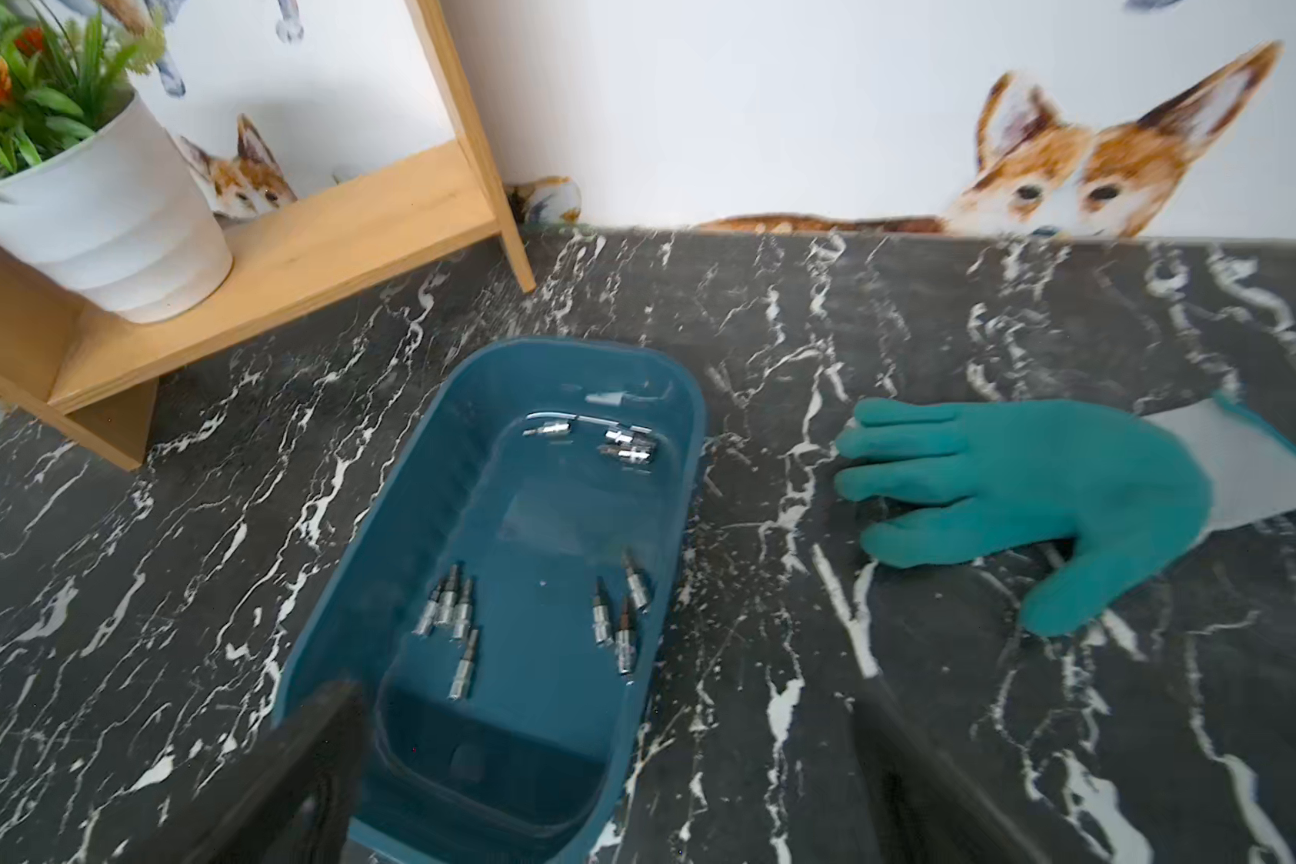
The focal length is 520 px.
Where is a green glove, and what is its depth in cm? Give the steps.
Location: (1056, 468)
Endpoints: (1085, 403), (1085, 622)
Apparent size = 622 - 403 = 219 px
Actual size: about 11.9 cm
Depth = focal length * actual size / apparent size = 520 * 11.9 / 219 = 28.3 cm
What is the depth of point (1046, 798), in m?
0.218
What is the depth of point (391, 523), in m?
0.289
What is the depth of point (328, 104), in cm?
53.2
